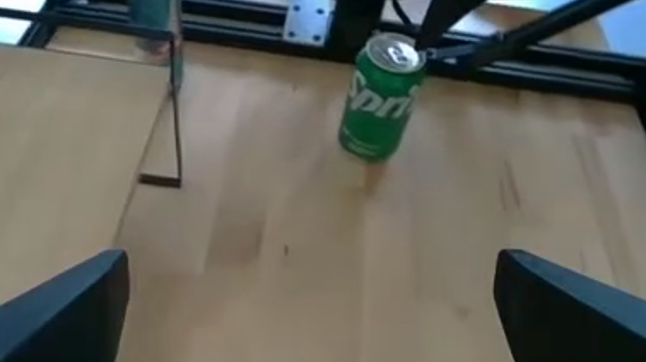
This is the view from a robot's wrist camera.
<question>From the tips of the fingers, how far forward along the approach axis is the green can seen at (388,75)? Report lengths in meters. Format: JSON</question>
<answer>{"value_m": 0.392}</answer>
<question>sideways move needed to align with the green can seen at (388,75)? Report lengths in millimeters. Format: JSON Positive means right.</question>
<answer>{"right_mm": 107}</answer>
